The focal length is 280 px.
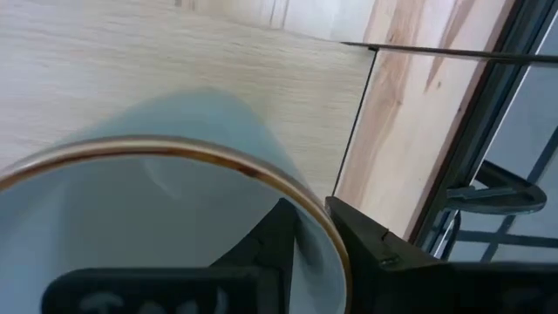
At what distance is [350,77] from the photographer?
17.3 cm

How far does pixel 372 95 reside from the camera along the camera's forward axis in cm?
22.9

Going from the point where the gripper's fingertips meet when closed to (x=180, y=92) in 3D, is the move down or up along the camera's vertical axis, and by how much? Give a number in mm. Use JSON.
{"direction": "up", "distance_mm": 56}

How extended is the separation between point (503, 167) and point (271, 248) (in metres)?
0.296

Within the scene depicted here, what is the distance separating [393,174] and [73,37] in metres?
0.254

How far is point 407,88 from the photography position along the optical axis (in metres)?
0.232

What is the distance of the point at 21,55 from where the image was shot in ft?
0.459

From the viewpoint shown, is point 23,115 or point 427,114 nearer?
point 23,115

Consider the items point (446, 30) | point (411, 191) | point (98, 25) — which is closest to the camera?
point (98, 25)

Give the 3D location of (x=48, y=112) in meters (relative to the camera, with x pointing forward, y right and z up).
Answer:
(0.152, -0.125, 0.025)

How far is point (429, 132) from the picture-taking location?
25.2 centimetres

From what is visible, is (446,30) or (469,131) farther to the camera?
(469,131)

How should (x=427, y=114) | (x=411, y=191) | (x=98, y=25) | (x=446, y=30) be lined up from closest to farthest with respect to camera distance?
(x=98, y=25) < (x=446, y=30) < (x=427, y=114) < (x=411, y=191)

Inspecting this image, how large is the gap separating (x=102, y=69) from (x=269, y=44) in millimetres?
90

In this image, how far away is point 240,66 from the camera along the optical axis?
160mm

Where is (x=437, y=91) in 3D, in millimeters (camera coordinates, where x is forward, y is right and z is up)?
(238, 133, 57)

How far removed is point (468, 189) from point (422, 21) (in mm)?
153

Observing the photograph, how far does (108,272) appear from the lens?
36 mm

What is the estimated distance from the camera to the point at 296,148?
7.26 inches

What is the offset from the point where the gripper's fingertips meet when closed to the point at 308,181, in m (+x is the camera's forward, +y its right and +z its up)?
(0.086, 0.009, 0.003)

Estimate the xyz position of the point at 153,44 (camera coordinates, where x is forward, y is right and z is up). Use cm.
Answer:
(14.8, -6.7, 6.0)

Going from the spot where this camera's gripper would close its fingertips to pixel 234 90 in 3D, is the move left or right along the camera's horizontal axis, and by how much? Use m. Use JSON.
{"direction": "left", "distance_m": 0.037}

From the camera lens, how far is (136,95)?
0.156 m

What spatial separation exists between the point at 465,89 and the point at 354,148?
4.24 inches

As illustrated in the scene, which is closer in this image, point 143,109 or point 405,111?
point 143,109

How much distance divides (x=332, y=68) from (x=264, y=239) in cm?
12.9

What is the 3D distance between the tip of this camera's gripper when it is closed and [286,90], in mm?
85
